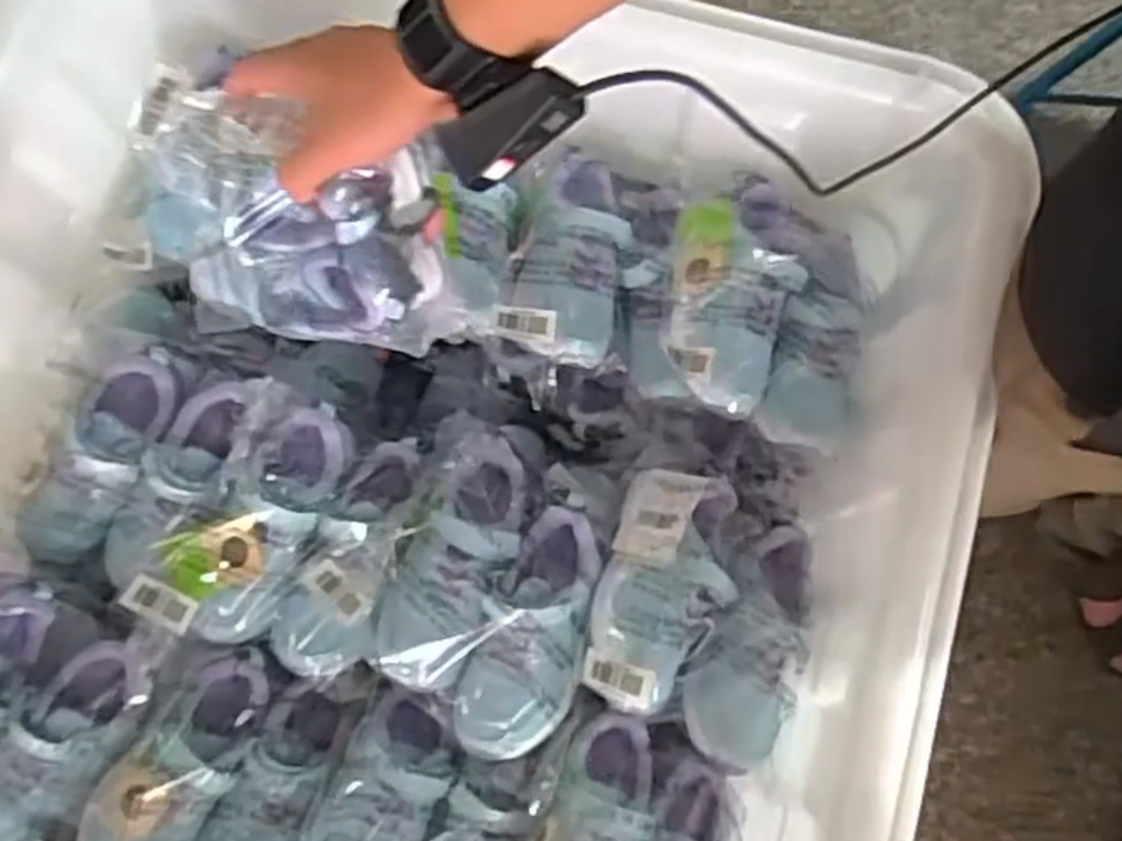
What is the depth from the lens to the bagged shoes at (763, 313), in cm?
79.0
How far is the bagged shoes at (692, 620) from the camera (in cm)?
76.4
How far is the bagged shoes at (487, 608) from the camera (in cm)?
78.6
